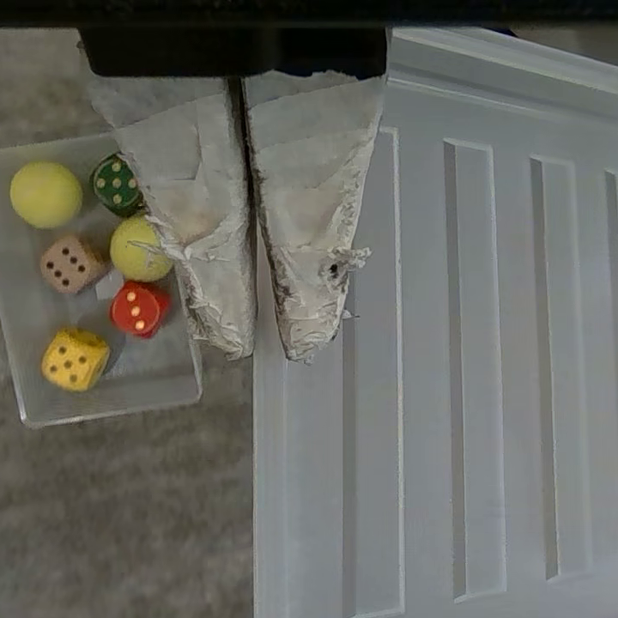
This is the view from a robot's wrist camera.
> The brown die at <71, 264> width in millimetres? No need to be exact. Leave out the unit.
53
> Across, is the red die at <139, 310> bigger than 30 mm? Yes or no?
yes
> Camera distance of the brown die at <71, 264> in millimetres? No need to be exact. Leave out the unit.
551
